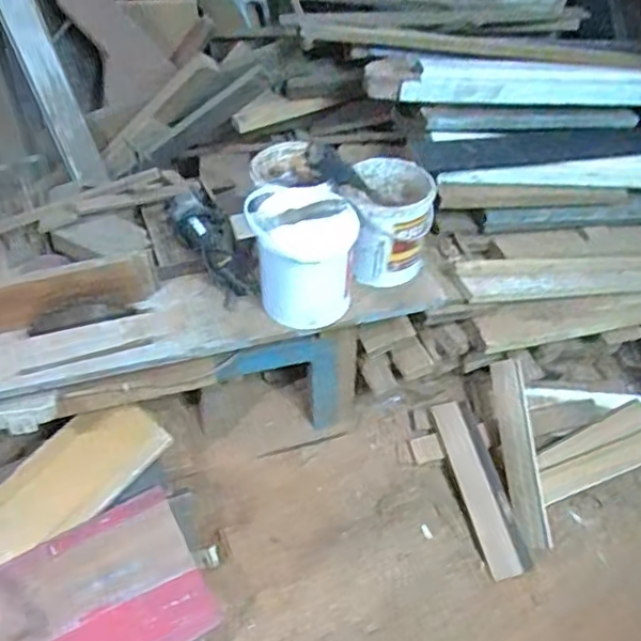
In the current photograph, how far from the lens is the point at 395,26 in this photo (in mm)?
1536

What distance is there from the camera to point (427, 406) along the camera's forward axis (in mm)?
1672

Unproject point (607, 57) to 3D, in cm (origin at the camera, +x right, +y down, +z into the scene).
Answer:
(69.6, -63.9, 151.2)

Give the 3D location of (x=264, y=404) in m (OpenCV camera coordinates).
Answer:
(-0.142, 0.212, 1.577)

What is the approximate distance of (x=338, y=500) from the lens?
1.534m

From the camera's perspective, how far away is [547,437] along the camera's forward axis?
1664mm

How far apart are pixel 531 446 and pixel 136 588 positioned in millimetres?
980

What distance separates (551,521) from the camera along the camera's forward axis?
1546 mm

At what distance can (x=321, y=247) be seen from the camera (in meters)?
1.104

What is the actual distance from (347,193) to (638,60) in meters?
0.845

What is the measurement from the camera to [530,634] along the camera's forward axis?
4.548 ft

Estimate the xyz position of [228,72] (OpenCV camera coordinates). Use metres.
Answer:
(-0.227, -0.610, 1.531)

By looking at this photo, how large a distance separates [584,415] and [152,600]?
3.932ft

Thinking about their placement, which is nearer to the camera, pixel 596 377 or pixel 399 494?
pixel 399 494

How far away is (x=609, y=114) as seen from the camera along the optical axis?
1.522 m

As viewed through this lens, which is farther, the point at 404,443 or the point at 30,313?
the point at 404,443

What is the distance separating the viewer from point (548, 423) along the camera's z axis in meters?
1.681

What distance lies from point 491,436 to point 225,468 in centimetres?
69.0

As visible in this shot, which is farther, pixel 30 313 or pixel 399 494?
pixel 399 494

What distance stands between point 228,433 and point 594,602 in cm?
94.9

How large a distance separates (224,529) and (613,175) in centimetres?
125.1

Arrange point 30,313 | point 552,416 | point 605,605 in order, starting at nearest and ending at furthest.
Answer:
1. point 30,313
2. point 605,605
3. point 552,416

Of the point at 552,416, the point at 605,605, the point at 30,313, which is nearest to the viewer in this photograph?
the point at 30,313
